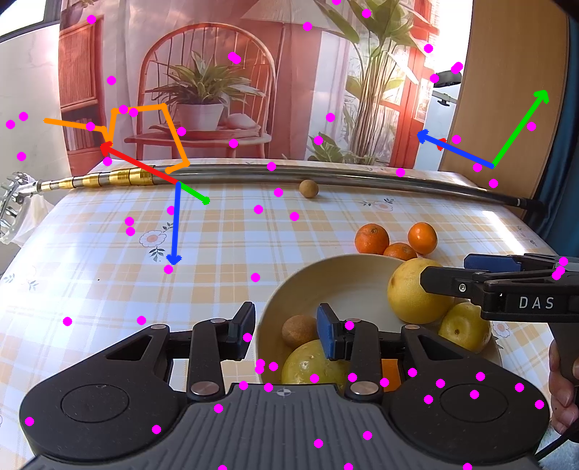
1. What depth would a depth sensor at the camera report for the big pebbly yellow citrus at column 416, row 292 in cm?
18.5 cm
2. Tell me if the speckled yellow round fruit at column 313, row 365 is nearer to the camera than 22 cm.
yep
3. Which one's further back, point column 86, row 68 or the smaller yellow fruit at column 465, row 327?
point column 86, row 68
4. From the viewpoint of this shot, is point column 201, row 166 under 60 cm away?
yep
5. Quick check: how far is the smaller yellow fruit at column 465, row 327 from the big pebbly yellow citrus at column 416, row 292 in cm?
5.0 cm
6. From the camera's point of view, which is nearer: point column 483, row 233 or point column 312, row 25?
point column 483, row 233
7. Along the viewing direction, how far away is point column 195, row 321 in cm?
20.1 cm
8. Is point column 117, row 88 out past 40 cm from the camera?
yep
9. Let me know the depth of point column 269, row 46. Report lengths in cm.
60.2 cm
